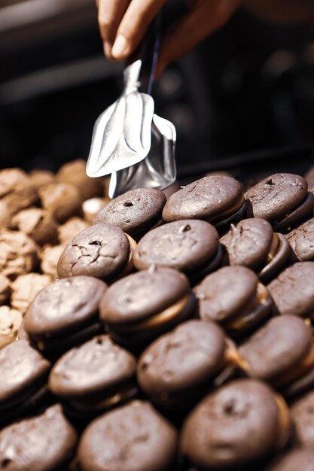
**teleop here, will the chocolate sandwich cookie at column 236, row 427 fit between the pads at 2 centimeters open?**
No

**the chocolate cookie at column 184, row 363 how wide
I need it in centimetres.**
4.9

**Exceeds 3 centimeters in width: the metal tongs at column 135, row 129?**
Yes

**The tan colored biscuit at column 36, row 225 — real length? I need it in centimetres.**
4.0

